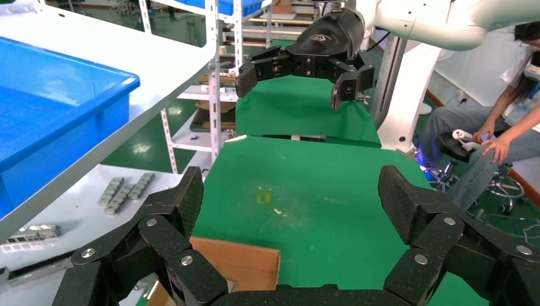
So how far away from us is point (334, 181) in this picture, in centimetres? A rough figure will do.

74 centimetres from the camera.

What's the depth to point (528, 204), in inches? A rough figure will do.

Around 80 inches.

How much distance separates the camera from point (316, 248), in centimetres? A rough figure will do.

56 centimetres.

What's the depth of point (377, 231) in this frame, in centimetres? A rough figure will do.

60 centimetres, roughly.

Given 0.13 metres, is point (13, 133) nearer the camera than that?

No.

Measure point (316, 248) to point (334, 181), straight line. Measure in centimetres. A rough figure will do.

Approximately 23 centimetres.

